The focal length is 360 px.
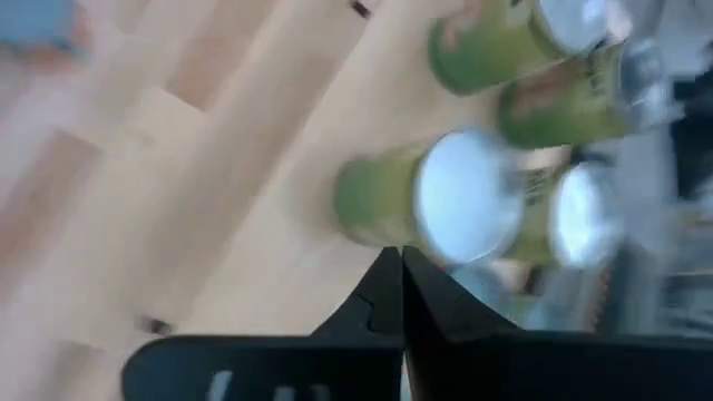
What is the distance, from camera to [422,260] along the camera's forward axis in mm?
96

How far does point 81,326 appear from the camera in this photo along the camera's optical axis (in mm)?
302

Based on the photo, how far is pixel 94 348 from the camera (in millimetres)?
307

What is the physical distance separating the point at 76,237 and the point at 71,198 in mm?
32

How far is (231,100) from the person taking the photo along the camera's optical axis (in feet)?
1.148

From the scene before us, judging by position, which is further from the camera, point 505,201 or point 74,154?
point 74,154

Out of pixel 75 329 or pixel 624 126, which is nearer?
pixel 624 126

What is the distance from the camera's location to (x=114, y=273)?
1.019 feet

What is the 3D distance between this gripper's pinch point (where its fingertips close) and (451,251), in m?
0.085

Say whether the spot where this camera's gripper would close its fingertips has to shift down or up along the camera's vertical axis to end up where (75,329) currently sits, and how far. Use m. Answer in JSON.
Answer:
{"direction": "down", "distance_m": 0.086}

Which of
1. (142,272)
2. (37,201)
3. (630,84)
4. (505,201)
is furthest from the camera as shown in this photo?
(142,272)

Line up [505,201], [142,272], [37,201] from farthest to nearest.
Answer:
1. [142,272]
2. [37,201]
3. [505,201]

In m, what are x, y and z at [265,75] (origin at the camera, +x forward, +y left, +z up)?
(0.365, 0.099, 0.130)

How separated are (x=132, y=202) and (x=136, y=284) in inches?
2.90

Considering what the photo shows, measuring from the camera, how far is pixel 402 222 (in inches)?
7.73

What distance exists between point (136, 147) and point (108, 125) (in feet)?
0.086

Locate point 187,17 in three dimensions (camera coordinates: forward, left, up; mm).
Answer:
(325, 159, 169)

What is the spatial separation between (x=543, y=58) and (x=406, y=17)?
0.104 metres

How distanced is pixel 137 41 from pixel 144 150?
0.093 meters

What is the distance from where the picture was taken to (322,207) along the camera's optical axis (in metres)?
0.250

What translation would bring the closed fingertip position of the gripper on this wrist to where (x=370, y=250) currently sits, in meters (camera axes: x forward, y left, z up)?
(0.162, 0.005, -0.016)

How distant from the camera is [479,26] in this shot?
0.242 meters

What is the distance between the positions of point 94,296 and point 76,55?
199 millimetres

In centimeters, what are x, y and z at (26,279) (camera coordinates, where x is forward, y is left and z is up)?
(28.1, 26.4, -5.9)

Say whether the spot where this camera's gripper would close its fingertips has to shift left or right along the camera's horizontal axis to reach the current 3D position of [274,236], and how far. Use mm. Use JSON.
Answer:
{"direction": "left", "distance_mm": 68}

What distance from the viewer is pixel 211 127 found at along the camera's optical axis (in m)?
0.342

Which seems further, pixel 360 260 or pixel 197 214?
pixel 197 214
